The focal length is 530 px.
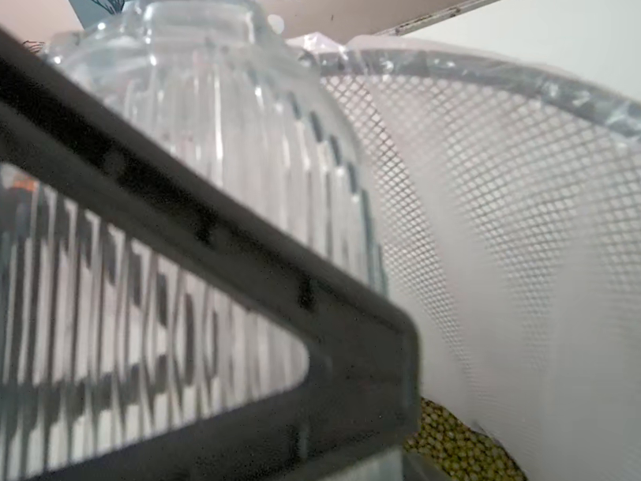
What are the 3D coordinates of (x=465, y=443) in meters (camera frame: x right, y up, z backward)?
(0.077, -0.108, -0.360)

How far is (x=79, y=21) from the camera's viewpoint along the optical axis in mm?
507

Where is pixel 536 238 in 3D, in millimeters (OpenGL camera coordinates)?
(72, 2, -218)

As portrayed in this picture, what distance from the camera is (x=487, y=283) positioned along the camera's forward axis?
24.7cm

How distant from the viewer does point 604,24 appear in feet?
1.778

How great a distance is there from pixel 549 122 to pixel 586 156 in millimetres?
14

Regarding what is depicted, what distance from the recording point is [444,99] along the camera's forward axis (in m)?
0.184

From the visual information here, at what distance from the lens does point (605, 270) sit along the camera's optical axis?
21.1 centimetres

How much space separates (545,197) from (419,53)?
2.46 inches

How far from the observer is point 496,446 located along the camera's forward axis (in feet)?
1.179

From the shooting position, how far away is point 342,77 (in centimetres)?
18.3

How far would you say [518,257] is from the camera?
0.754 ft

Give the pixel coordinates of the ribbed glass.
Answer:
(229, 139)
